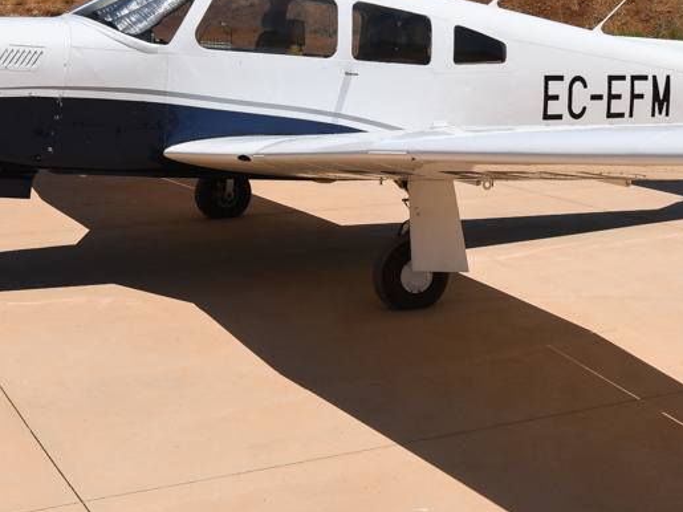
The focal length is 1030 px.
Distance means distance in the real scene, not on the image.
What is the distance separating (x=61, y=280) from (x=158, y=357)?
1.98 meters

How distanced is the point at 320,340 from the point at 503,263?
2369mm

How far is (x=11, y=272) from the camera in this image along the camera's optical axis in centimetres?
805

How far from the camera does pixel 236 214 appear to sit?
32.5ft

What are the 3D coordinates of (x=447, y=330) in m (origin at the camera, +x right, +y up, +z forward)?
(0.69, -0.48, 6.63)

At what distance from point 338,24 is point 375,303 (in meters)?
2.02

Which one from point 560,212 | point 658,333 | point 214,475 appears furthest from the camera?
point 560,212

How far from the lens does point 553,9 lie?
3345 centimetres

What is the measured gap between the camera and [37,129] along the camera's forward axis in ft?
23.4

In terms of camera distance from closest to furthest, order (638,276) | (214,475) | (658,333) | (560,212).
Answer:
1. (214,475)
2. (658,333)
3. (638,276)
4. (560,212)

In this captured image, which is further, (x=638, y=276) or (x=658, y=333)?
(x=638, y=276)

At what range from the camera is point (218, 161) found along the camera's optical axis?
6994mm

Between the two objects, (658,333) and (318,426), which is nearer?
(318,426)

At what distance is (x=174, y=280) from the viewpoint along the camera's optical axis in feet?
25.5

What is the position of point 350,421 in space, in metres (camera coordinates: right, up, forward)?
(0.05, -0.81, 5.23)

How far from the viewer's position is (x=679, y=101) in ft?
28.1

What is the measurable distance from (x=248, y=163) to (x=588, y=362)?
256 cm

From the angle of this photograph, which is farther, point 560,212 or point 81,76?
point 560,212

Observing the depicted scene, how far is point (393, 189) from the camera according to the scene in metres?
11.5

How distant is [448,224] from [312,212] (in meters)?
3.63

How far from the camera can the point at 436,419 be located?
5.25 m

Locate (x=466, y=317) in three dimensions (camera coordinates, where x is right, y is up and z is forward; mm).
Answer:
(839, -408, 6896)

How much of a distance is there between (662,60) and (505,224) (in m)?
2.14
